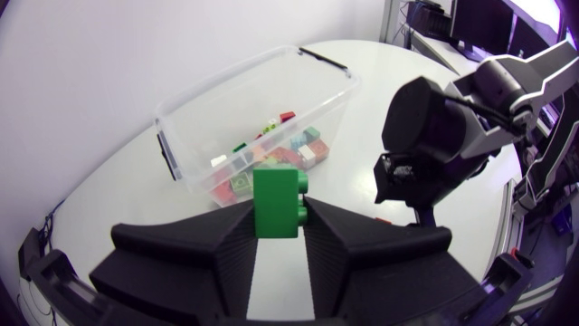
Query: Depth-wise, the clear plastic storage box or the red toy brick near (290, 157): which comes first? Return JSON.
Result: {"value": "red toy brick"}
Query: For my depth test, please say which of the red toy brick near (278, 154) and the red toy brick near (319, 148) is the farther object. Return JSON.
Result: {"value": "red toy brick near (319, 148)"}
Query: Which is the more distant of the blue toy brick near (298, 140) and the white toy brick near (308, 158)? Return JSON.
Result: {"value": "white toy brick"}
